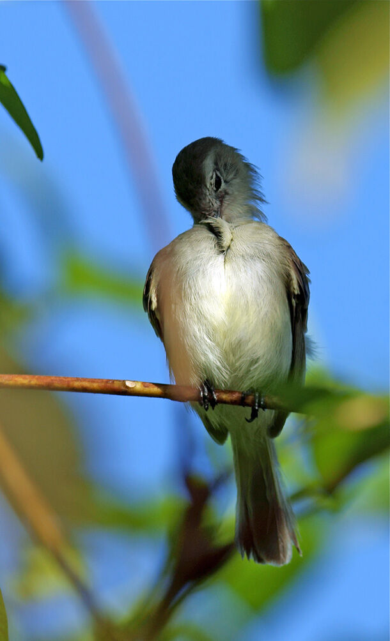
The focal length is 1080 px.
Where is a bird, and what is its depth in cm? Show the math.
Position in the image: (233, 329)
Opposite edges: (207, 136), (268, 563)
Size in the image = sqrt((268 - 207)^2 + (563 - 136)^2) = 431 px
Physical size: about 10.4 cm
Distance from the camera = focal length * physical size / size in the image = 1080 * 10.4 / 431 = 26.1 cm
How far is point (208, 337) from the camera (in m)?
0.257
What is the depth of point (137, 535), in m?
0.163
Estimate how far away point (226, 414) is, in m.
0.273
